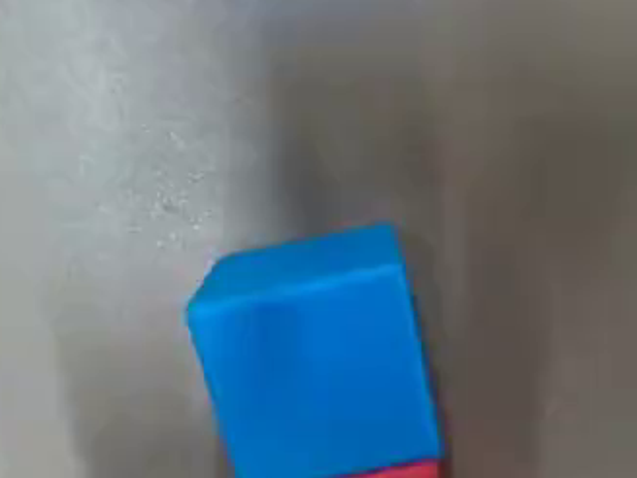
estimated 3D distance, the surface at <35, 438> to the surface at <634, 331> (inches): 4.9
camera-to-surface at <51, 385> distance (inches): 6.2
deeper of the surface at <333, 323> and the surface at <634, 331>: surface at <634, 331>
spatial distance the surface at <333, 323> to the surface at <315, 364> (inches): 0.3
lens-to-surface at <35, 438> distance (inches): 6.3
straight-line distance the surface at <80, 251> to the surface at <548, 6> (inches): 3.9
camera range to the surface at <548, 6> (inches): 5.4
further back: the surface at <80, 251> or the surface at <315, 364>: surface at <80, 251>
